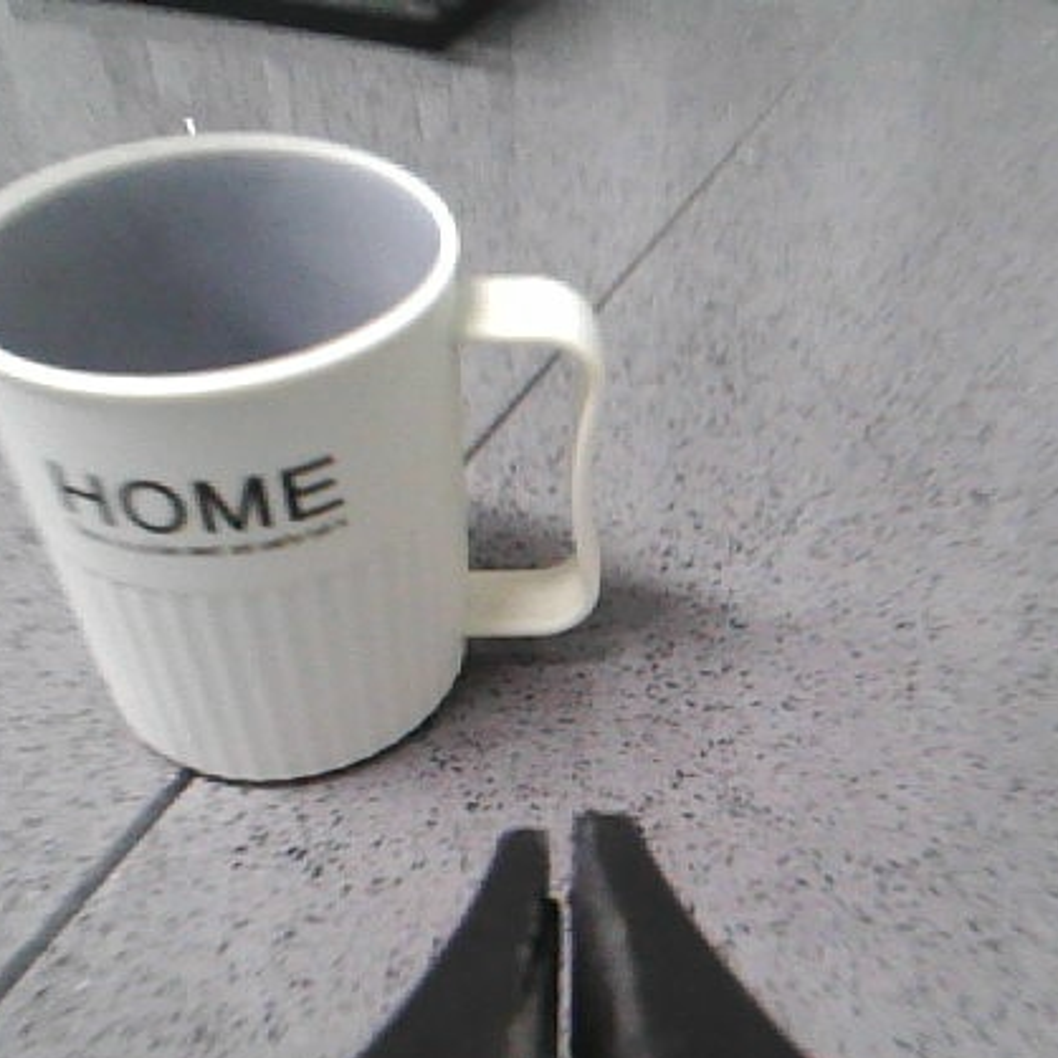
gripper aperture needed for the white HOME cup? [millimetres]
96 millimeters
In this picture, how far from the camera is the white HOME cup? [millimetres]
240 millimeters
